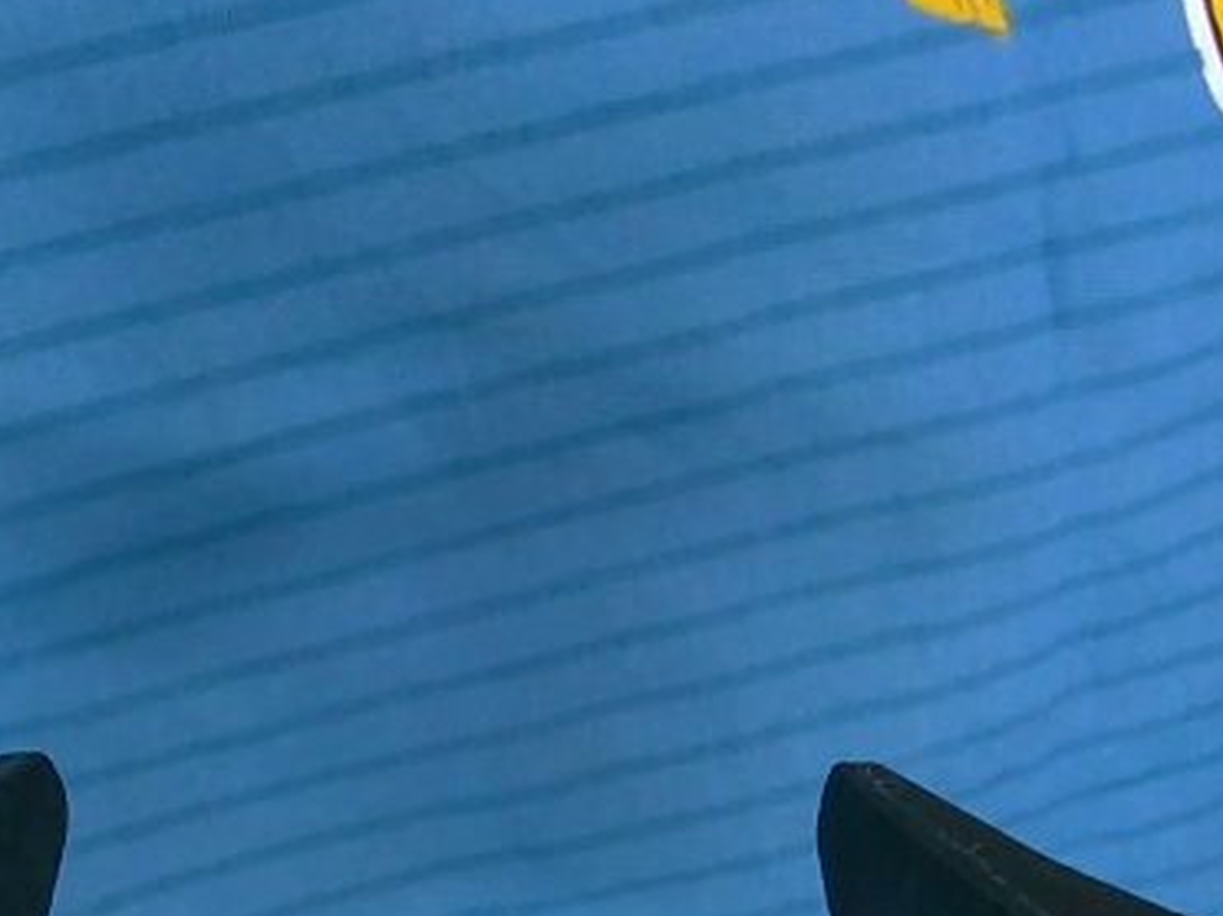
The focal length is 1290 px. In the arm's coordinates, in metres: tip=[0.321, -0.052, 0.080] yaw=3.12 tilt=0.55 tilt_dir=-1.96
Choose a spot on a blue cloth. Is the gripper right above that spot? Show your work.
Blue cloth: at (410, 350)
Spot straight below the gripper: (373, 612)
Offset right in the image ≈ 0.006 m
Offset up in the image ≈ 0.041 m
Image right, in the arm's axes = (cos(yaw), sin(yaw)) = (cos(3.12), sin(3.12)) = (-1.000, 0.022)
Image up, in the arm's axes = (-sin(yaw), cos(yaw)) = (-0.022, -1.000)
Move = offset right * image right + offset up * image up = 0.006 * (-1.000, 0.022) + 0.041 * (-0.022, -1.000) = (-0.007, -0.041) m
Target = tip + move = (0.321, -0.052) + (-0.007, -0.041) = (0.314, -0.093) m
Distance to move = sqrt((-0.007)^2 + (-0.041)^2) = 0.042 m
Lined up (within 0.02 m)? 0.042 >= 0.02, so no
